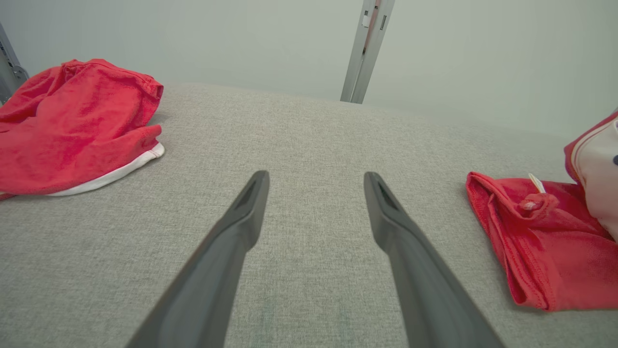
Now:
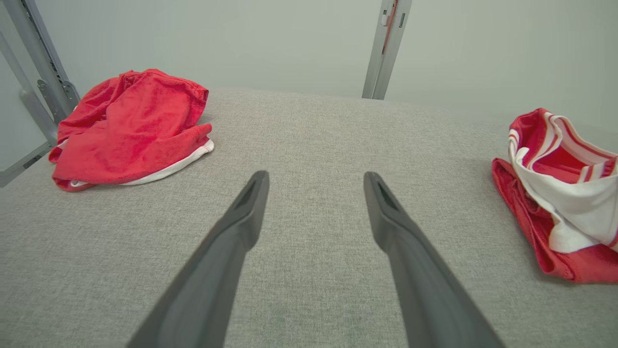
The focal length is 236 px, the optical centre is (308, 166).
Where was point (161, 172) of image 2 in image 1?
[95, 181]
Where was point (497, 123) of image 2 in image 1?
[472, 133]
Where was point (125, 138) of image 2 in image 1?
[54, 140]
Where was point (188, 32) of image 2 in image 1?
[156, 19]
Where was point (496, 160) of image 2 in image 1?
[471, 174]
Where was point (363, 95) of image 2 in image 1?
[341, 99]
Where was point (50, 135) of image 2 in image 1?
out of view
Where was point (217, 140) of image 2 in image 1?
[169, 144]
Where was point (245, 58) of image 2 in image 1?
[219, 52]
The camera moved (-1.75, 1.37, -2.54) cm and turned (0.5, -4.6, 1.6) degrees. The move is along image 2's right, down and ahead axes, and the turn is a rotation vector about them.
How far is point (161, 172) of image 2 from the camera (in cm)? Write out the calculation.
Same point in image 1: (95, 181)
Lens distortion: too large to triangulate
Depth ≈ 23.5 cm
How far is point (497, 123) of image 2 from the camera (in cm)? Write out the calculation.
Same point in image 1: (472, 133)
Lens distortion: small
Corrected for the turn = (472, 133) rotated by (-0.5, 4.6, -1.6) degrees = (501, 128)
Parallax in y = 128 − 123 = 5 px, too small to triangulate
Depth ≈ 41.4 cm
